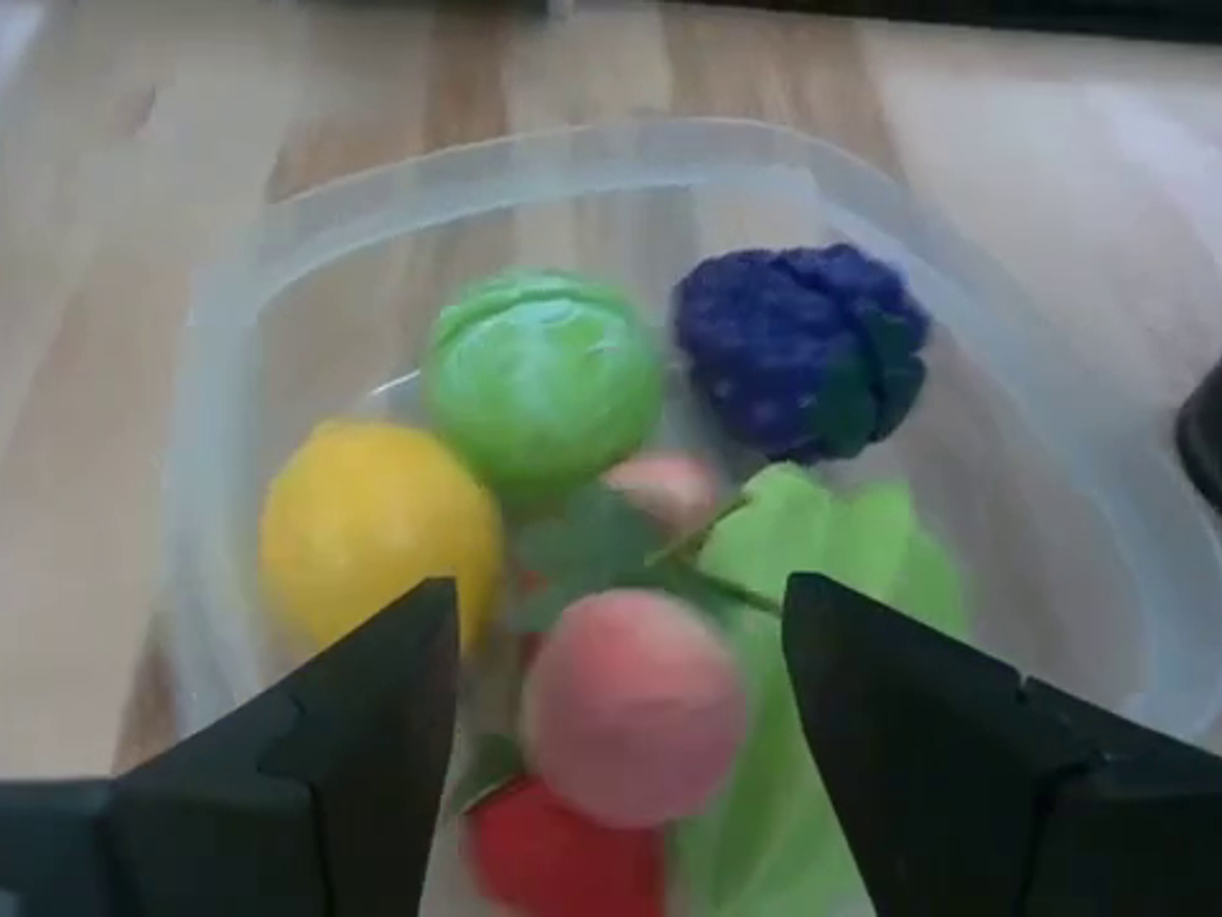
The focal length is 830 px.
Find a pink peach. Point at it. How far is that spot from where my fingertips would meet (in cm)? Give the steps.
Where the fingertips would meet: at (626, 604), depth ≈ 10.9 cm
Pink peach: at (630, 706), depth ≈ 11.9 cm
Forward = object depth - fingertip depth = 11.9 - 10.9 = 1.0 cm
Right of the fingertips ≈ 0.2 cm
Down from the fingertips ≈ 1.6 cm
Straight-line distance = √(forward² + right² + down²) = √(1.0² + 0.2² + 1.6²) = 1.9 cm
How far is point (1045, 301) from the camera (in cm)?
25.0
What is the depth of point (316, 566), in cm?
13.6
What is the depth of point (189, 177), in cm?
25.1
